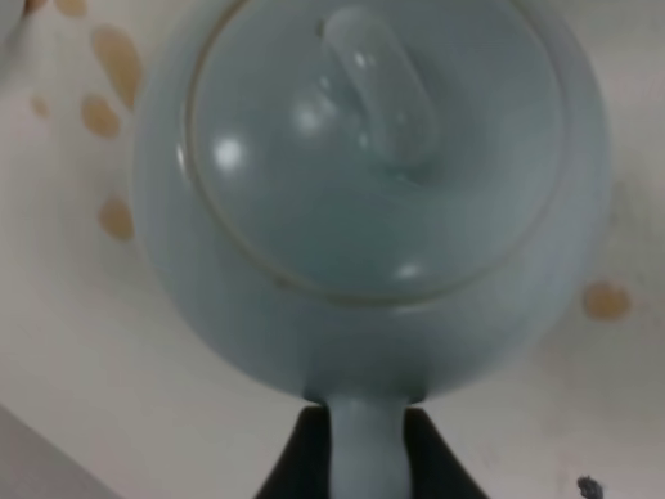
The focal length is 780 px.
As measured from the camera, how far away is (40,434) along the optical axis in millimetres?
380

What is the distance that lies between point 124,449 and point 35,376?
0.05 meters

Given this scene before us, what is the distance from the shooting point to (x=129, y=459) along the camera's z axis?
36.4 cm

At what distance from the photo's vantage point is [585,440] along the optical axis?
25.5 centimetres

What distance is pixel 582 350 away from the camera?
23.6cm

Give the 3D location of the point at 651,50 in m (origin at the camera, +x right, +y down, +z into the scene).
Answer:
(0.074, -0.046, 0.181)

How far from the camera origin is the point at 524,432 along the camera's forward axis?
0.862 feet

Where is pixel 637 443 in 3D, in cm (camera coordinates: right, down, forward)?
(9.5, 6.1, 24.7)

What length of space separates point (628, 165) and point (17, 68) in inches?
7.49

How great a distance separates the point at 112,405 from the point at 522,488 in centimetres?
17.7

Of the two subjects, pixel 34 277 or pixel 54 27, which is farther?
pixel 34 277

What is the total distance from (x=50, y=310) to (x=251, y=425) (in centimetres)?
9.4

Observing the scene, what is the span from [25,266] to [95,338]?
0.131ft

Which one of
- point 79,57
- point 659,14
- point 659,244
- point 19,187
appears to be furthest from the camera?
point 19,187

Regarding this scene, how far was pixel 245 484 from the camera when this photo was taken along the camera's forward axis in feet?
1.12

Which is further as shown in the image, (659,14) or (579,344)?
(579,344)

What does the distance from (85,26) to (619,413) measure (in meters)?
0.20

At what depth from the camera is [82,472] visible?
0.39m

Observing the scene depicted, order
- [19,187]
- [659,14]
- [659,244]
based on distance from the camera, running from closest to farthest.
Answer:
[659,14] < [659,244] < [19,187]

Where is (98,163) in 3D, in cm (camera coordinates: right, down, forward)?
(-8.0, -2.9, 26.8)

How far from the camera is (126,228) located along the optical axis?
0.28 m

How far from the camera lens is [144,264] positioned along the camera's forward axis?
28.7 cm

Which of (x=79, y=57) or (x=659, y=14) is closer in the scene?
(x=659, y=14)
